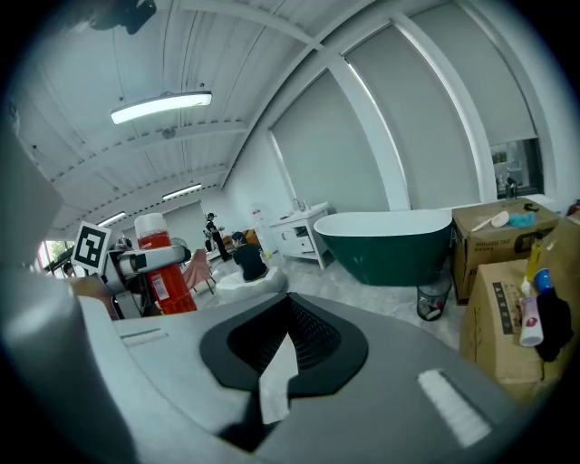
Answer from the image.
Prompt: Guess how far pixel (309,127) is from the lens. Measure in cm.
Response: 175.2 centimetres

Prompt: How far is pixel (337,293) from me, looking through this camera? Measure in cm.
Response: 124.2 centimetres

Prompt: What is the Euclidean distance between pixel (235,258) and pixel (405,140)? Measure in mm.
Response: 2486 millimetres

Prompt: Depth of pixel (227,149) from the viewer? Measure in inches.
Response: 117.6 inches

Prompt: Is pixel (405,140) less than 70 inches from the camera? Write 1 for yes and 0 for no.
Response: 1

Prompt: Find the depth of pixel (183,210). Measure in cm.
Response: 448.0 centimetres

